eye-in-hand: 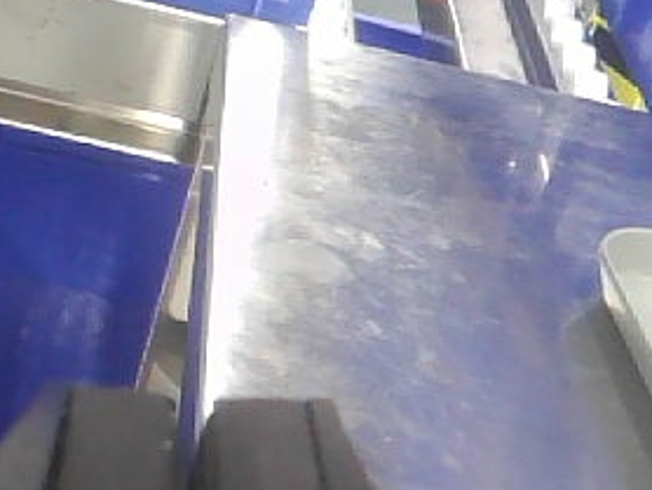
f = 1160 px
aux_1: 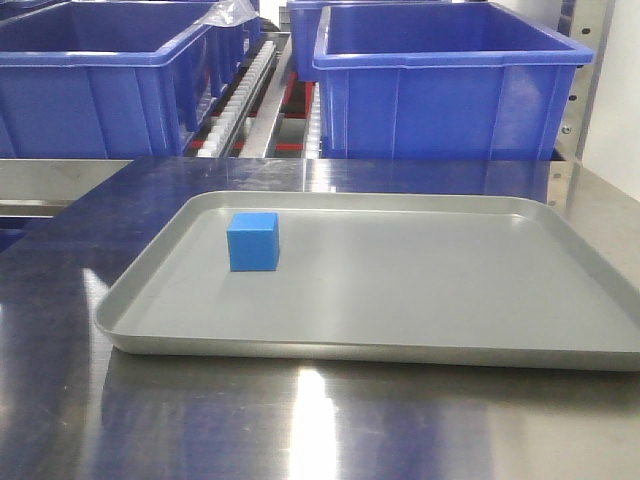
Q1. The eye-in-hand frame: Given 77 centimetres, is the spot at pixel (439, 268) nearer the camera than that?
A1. Yes.

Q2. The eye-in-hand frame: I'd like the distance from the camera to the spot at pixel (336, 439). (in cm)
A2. 11.0

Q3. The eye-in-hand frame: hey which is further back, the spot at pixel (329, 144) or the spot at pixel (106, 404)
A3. spot at pixel (329, 144)

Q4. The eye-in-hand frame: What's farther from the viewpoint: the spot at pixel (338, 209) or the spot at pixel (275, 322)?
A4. spot at pixel (338, 209)

